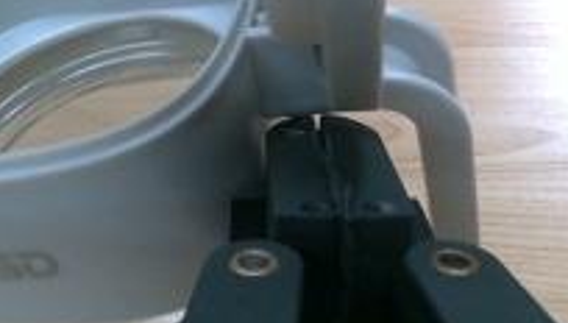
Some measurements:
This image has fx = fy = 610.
- am i right that the point at [160, 235] is further from camera than the point at [513, 316]
Write 1 for yes and 0 for no.
- 1
- What depth does the camera see the point at [9, 59] at?
- about 13.2 cm
- Please tell me the depth of the point at [357, 43] as seen from the camera.
- about 8.1 cm
- Tell me how far into the scene the point at [393, 218] sits, measured from the camera.
- about 7.9 cm
- How far off is the point at [407, 6] from whoever took this picture?
- about 27.3 cm
- please estimate depth for the point at [71, 229]
- about 8.4 cm
- Judging from the image, how far is the point at [160, 235] from the point at [357, 43]?
- about 4.0 cm
